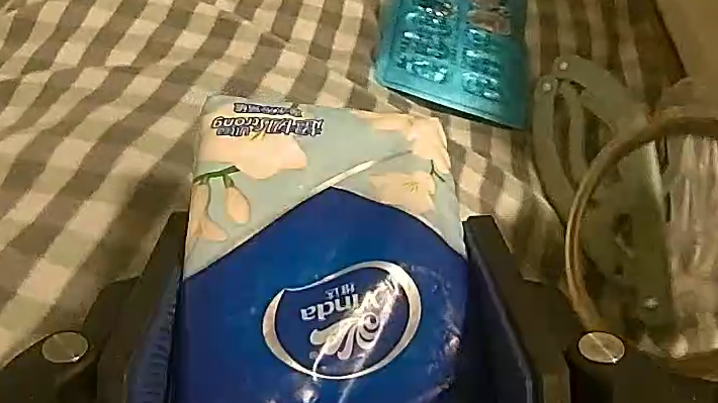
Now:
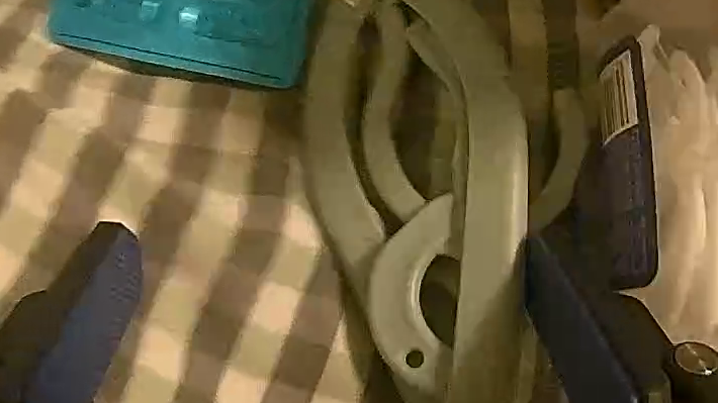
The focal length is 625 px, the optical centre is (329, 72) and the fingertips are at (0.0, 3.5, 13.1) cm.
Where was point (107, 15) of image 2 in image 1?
[415, 74]
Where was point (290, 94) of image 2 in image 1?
[522, 132]
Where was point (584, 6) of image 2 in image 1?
[666, 94]
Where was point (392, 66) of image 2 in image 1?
[577, 119]
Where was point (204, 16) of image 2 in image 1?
[471, 83]
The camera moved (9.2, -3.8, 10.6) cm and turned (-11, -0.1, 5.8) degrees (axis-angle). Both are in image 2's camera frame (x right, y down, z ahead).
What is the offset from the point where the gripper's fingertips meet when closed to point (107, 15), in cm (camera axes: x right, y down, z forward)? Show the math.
In image 1: (415, 74)
Lens distortion: small
Without the rotation = (415, 74) rotated by (11, 0.1, -5.8) degrees = (411, -56)
Parallax in x = 411 − 107 = 304 px
Pixels from centre = 411 − 329 = 82 px
Depth = (focal length × move right − pixels from centre × move ahead) ÷ parallax = (625 × 9.2 − 82 × 10.6) ÷ 304 = (5750 − 869.2) ÷ 304 = 4880.8 ÷ 304 = 16.1 cm
Right of the camera ≈ -6.0 cm
Down from the camera ≈ -1.5 cm
From the fingertips = (right, down, depth) − fingertips = (-6.0, -1.5, 16.1) − (0.0, 3.5, 13.1) = (-6.0, -5.0, 3.0) cm
Would closing now pinch that exact spot? no
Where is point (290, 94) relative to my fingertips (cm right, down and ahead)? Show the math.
In image 1: (522, 132)
Lens distortion: small
Without the rotation = (522, 132) rotated by (11, 0.1, -5.8) degrees = (523, -8)
Parallax in x = 523 − 290 = 233 px
Pixels from centre = 523 − 329 = 194 px
Depth = (focal length × move right − pixels from centre × move ahead) ÷ parallax = (625 × 9.2 − 194 × 10.6) ÷ 233 = (5750 − 2056.4) ÷ 233 = 3693.6 ÷ 233 = 15.9 cm
Right of the camera = (x − centre x) × depth ÷ focal length = (290 − 329) × 15.9 ÷ 625 = -1.0 cm
Down from the camera = (y − centre y) × depth ÷ focal length = (94 − 72) × 15.9 ÷ 625 = 0.6 cm
From the fingertips = (right, down, depth) − fingertips = (-1.0, 0.6, 15.9) − (0.0, 3.5, 13.1) = (-1.0, -2.9, 2.8) cm
Would closing now pinch that exact spot? no
